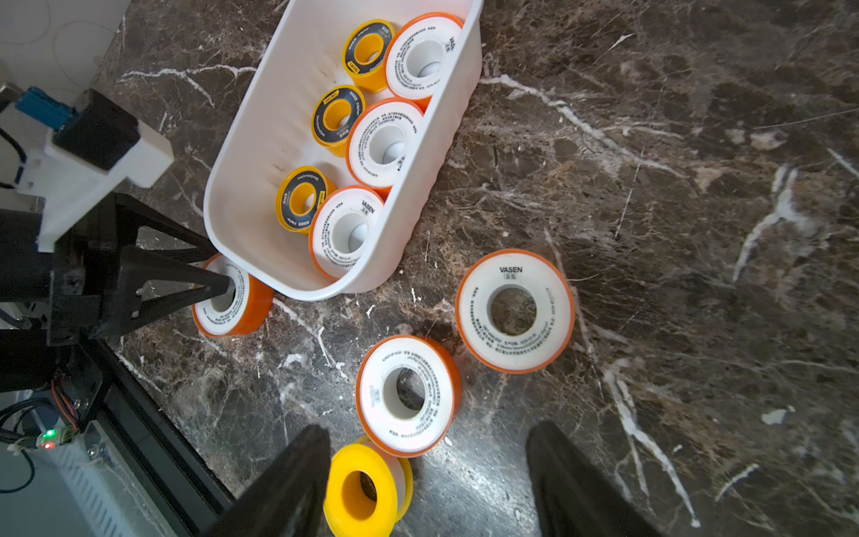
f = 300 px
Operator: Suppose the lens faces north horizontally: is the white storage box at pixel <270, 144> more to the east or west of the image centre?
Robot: West
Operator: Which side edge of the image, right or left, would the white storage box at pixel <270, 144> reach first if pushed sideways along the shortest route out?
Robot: Left
